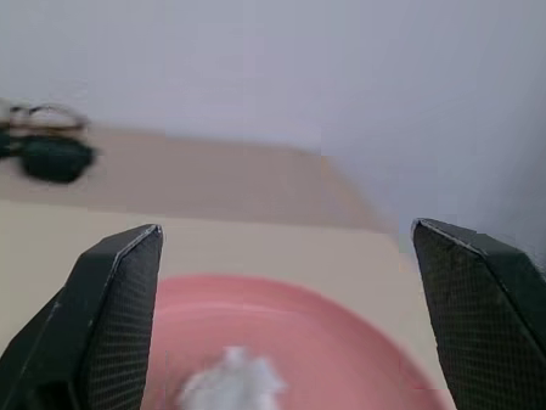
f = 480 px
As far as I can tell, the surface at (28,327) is 6.3 centimetres from the camera.
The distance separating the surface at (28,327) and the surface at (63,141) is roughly 41.9 centimetres.
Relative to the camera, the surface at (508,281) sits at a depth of 7.1 centimetres.
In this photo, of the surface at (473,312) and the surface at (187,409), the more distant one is the surface at (187,409).
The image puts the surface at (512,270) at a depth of 7.4 centimetres.
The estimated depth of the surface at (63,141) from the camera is 44.1 centimetres.
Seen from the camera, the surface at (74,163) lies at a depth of 43.7 centimetres.
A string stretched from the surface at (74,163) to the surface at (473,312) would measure 42.3 centimetres.
